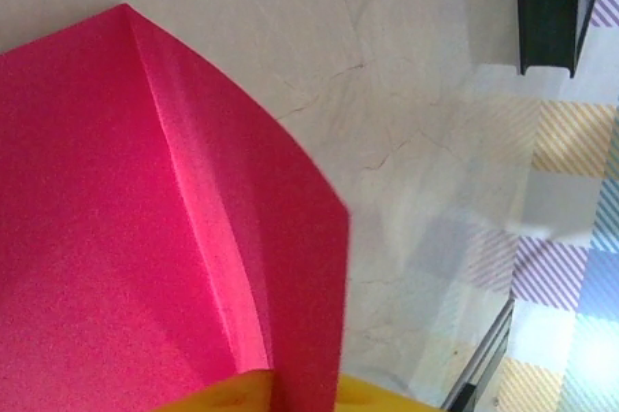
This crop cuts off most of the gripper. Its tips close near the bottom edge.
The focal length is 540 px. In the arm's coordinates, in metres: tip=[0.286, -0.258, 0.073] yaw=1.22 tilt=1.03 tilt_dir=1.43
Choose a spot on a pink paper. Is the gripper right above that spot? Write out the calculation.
Pink paper: at (93, 234)
Where the gripper would land: (83, 319)
Error right in the picture ≈ 0.004 m
Error up in the picture ≈ 0.018 m
Picture right, in the arm's axes = (cos(yaw), sin(yaw)) = (cos(1.22), sin(1.22)) = (0.344, 0.939)
Picture up, in the arm's axes = (-sin(yaw), cos(yaw)) = (-0.939, 0.344)
Move = error right * picture right + error up * picture up = 0.004 * (0.344, 0.939) + 0.018 * (-0.939, 0.344) = (-0.016, 0.010) m
Goal = tip + move = (0.286, -0.258) + (-0.016, 0.010) = (0.270, -0.248) m
Distance to move = sqrt((-0.016)^2 + 0.010^2) = 0.019 m
Lined up (within 0.02 m)? 0.019 < 0.02, so yes
